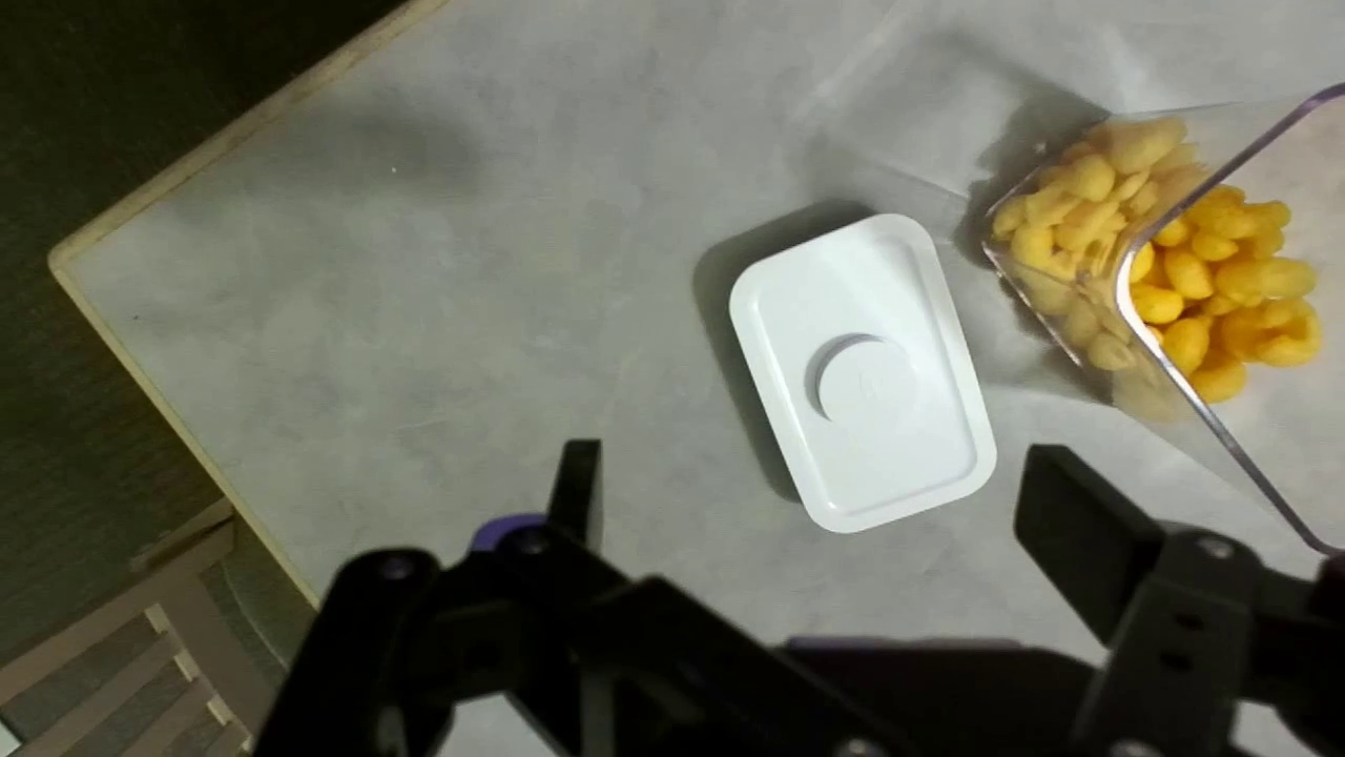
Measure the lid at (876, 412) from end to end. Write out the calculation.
Physical span ~ 15.8 cm
Opposite edges: (817, 237), (911, 513)
Apparent span = sqrt((911 - 817)**2 + (513 - 237)**2) = 292 px
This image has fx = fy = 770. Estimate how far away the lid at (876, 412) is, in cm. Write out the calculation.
Depth = focal length * physical span / apparent span = 770 * 15.8 / 292 = 41.7 cm
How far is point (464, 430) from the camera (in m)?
0.453
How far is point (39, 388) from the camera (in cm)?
130.4
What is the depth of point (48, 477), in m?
1.358
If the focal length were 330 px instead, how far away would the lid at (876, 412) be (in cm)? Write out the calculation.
Depth = focal length * physical span / apparent span = 330 * 15.8 / 292 = 17.9 cm
